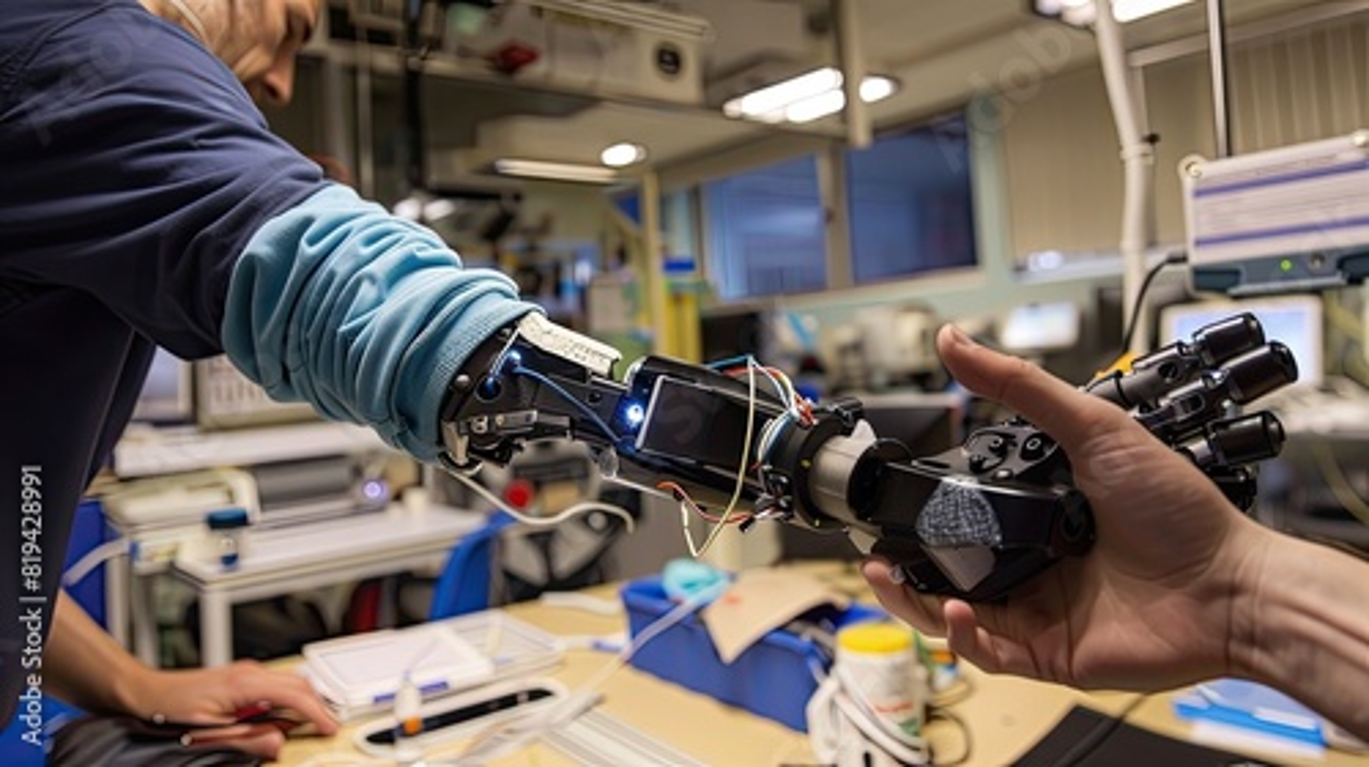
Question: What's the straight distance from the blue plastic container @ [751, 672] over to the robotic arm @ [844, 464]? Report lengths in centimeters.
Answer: Just about 59.4 cm.

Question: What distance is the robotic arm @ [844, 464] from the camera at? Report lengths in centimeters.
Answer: Depth: 61.5 cm.

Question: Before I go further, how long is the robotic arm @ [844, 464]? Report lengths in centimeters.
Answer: Roughly 47.1 cm.

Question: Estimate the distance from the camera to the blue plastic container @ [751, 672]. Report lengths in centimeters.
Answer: I'd estimate 115.1 cm.

